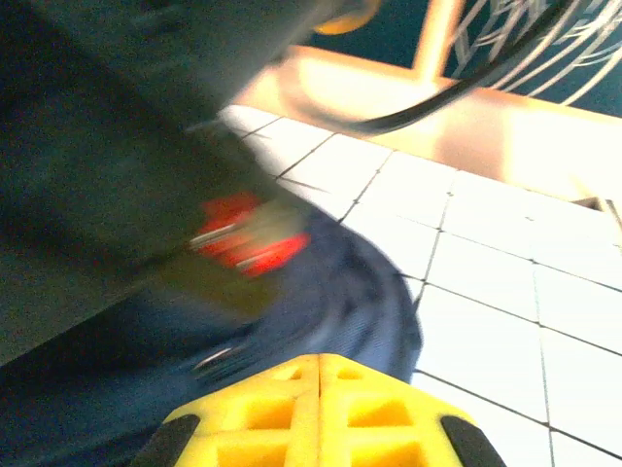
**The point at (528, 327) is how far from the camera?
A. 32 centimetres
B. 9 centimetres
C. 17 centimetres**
A

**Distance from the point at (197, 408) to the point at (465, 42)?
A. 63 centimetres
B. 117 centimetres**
A

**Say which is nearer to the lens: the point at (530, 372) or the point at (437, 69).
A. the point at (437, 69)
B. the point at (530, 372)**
B

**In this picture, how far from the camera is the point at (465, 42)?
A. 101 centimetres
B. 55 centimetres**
B

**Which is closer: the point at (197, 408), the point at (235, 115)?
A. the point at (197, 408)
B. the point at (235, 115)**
A

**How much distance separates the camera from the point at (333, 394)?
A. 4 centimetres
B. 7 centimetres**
B

